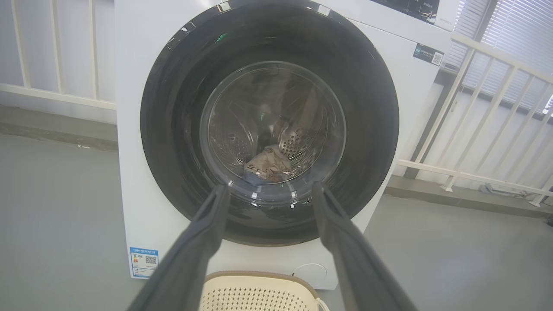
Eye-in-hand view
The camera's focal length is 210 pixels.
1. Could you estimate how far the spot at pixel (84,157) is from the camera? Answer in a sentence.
The spot at pixel (84,157) lies at roughly 104.3 cm from the camera.
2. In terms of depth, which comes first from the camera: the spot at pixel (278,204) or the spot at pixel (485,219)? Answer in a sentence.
Of the spot at pixel (278,204) and the spot at pixel (485,219), nearest the camera position is the spot at pixel (278,204).
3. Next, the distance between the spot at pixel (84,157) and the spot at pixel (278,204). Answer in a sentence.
The real-world distance between the spot at pixel (84,157) and the spot at pixel (278,204) is approximately 114.8 cm.
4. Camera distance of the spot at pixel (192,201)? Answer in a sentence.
The z-distance from the camera to the spot at pixel (192,201) is 43.4 cm.
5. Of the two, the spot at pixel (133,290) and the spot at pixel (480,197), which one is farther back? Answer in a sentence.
Between the spot at pixel (133,290) and the spot at pixel (480,197), the more distant from the lens is the spot at pixel (480,197).
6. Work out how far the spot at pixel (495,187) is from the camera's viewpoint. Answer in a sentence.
In camera coordinates, the spot at pixel (495,187) has a depth of 171.0 cm.
